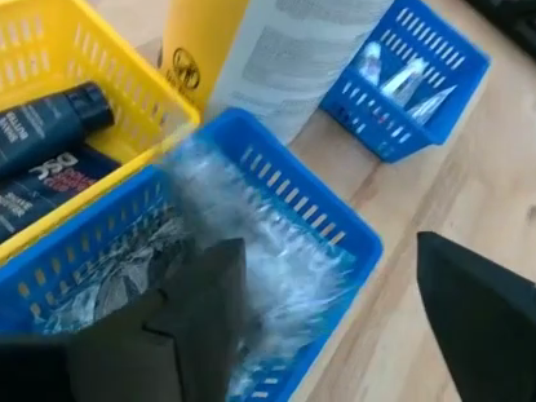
How much should the claw move across and up or down to aim at the travel size toiletries located at (408, 73) (inches)?
3.8 inches right and 0.5 inches up.
Along the approach axis only, how far from the fingertips to the travel size toiletries located at (408, 73) (inches)?
11.4 inches.
